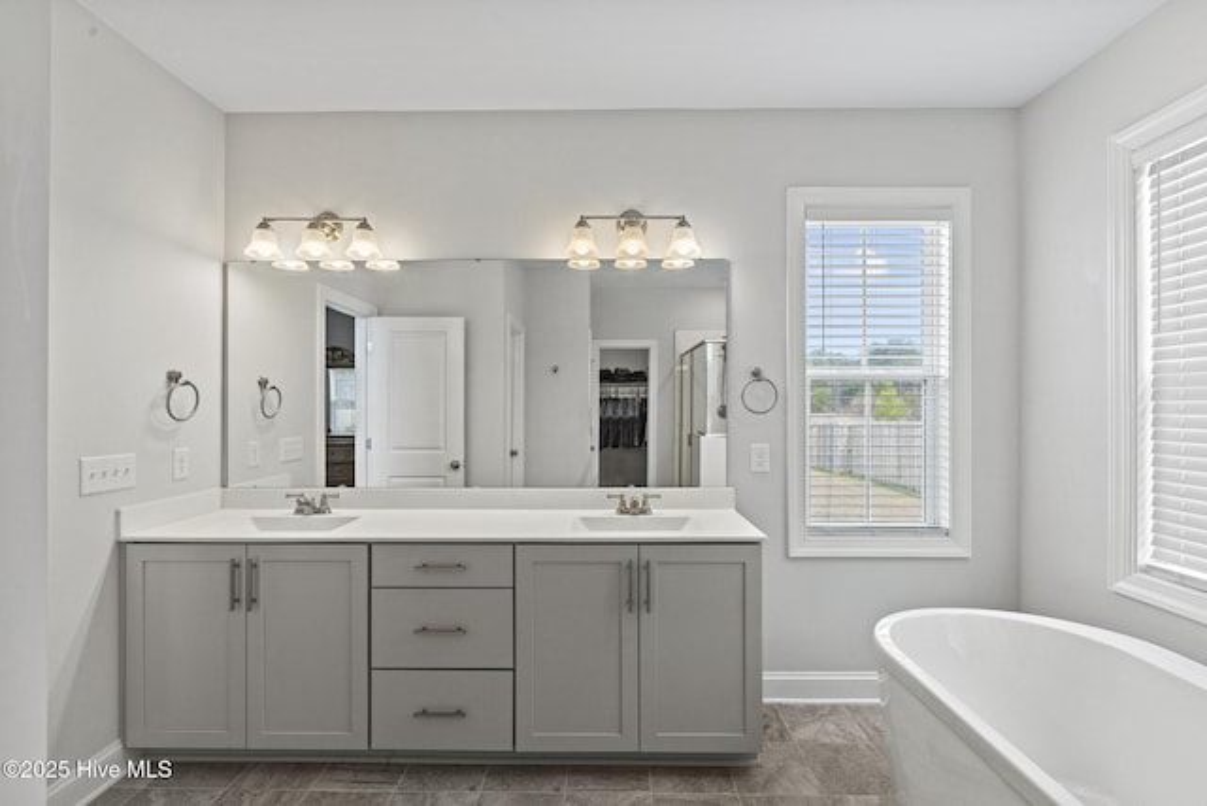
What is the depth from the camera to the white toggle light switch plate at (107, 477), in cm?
244.5
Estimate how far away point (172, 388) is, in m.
2.82
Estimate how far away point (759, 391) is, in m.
3.17
